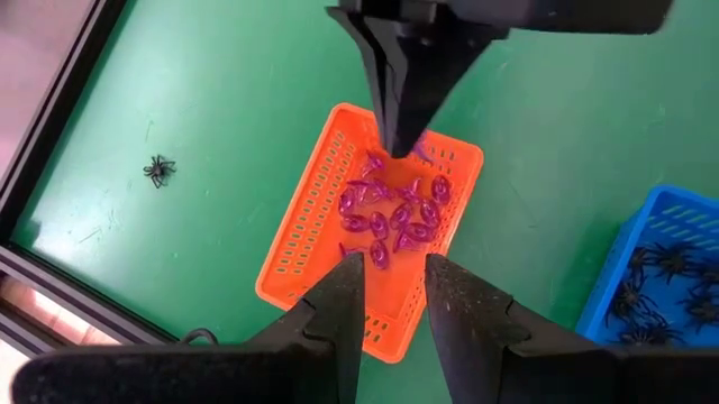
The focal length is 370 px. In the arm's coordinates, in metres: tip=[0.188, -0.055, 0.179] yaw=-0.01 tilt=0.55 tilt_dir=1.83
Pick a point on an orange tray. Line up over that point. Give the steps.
Orange tray: at (303, 256)
Where the gripper would land: (414, 270)
Gap right in the picture: about -0.087 m
Gap up in the picture: about 0.011 m
Picture right, in the arm's axes = (cos(yaw), sin(yaw)) = (cos(-0.01), sin(-0.01)) = (1.000, -0.010)
Picture up, in the arm's axes = (-sin(yaw), cos(yaw)) = (0.010, 1.000)
Move = gap right * picture right + gap up * picture up = -0.087 * (1.000, -0.010) + 0.011 * (0.010, 1.000) = (-0.087, 0.012) m
Goal = tip + move = (0.188, -0.055) + (-0.087, 0.012) = (0.101, -0.043) m
Length of the move = sqrt((-0.087)^2 + 0.012^2) = 0.088 m
Lined up before the move (within 0.02 m)? 0.088 >= 0.02, so no
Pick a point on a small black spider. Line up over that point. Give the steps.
Small black spider: at (672, 259)
Where the gripper would land: (414, 270)
Gap right in the picture: about 0.180 m
Gap up in the picture: about 0.006 m
Picture right, in the arm's axes = (cos(yaw), sin(yaw)) = (cos(-0.01), sin(-0.01)) = (1.000, -0.010)
Picture up, in the arm's axes = (-sin(yaw), cos(yaw)) = (0.010, 1.000)
Move = gap right * picture right + gap up * picture up = 0.180 * (1.000, -0.010) + 0.006 * (0.010, 1.000) = (0.180, 0.004) m
Goal = tip + move = (0.188, -0.055) + (0.180, 0.004) = (0.368, -0.051) m
Length of the move = sqrt(0.180^2 + 0.004^2) = 0.180 m
Lined up before the move (within 0.02 m)? 0.180 >= 0.02, so no
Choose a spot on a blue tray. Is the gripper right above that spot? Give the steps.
Blue tray: at (675, 219)
Where the gripper would land: (414, 270)
Gap right in the picture: about 0.170 m
Gap up in the picture: about 0.031 m
Picture right, in the arm's axes = (cos(yaw), sin(yaw)) = (cos(-0.01), sin(-0.01)) = (1.000, -0.010)
Picture up, in the arm's axes = (-sin(yaw), cos(yaw)) = (0.010, 1.000)
Move = gap right * picture right + gap up * picture up = 0.170 * (1.000, -0.010) + 0.031 * (0.010, 1.000) = (0.170, 0.029) m
Goal = tip + move = (0.188, -0.055) + (0.170, 0.029) = (0.358, -0.026) m
Length of the move = sqrt(0.170^2 + 0.029^2) = 0.172 m
Lined up (within 0.02 m)? 0.172 >= 0.02, so no
